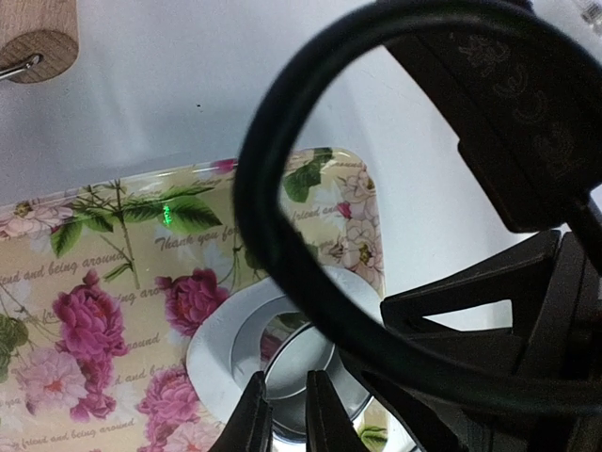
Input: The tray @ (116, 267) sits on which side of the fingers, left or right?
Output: Left.
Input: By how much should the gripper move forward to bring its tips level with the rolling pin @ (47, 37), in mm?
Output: 26 mm.
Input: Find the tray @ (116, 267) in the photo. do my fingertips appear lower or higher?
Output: Lower.
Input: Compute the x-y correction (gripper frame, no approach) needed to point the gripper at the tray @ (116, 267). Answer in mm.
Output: Left 71 mm / up 21 mm.
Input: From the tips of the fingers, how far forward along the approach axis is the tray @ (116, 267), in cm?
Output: 3.2 cm.
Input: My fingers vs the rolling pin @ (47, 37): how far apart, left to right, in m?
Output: Left 0.079 m.
